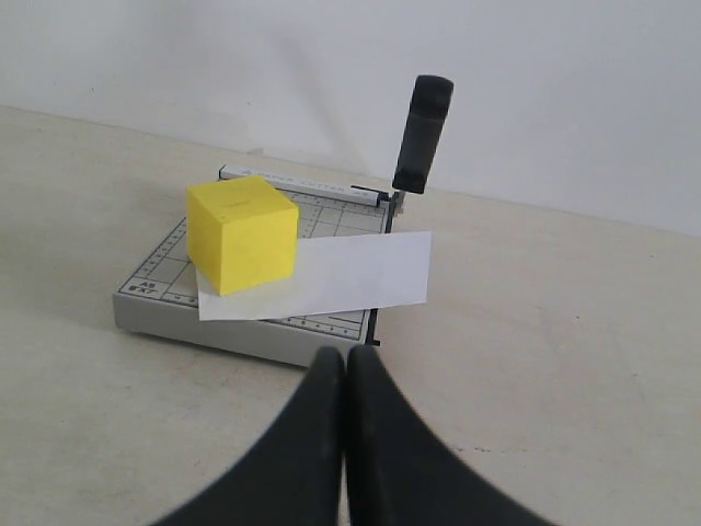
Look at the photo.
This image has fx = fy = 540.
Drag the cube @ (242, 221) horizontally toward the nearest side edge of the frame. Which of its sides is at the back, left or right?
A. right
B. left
A. right
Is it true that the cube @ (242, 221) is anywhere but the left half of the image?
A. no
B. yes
A. no
